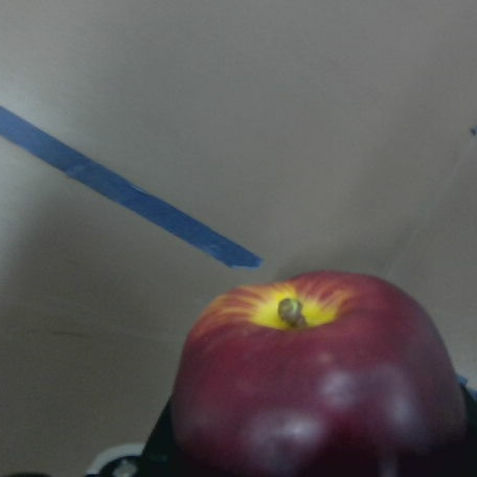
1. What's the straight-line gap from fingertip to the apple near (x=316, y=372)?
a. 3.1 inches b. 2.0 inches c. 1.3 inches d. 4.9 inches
c.
